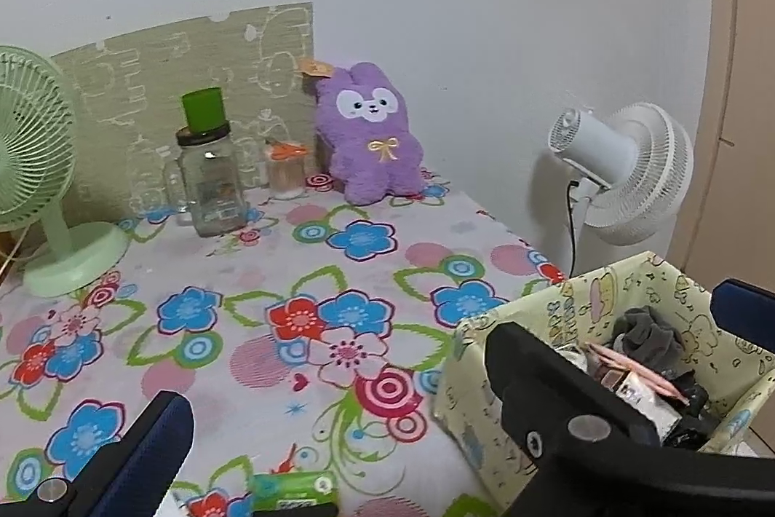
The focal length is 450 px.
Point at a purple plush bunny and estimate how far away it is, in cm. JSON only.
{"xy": [372, 137], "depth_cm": 60.7}
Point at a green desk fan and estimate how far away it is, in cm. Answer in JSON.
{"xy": [1, 152], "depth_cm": 33.2}
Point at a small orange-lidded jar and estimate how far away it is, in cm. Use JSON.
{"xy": [286, 170], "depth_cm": 63.3}
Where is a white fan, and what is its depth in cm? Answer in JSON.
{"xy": [626, 167], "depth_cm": 72.3}
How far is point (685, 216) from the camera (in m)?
1.118
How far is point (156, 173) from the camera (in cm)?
63.7
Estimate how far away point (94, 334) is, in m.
0.416
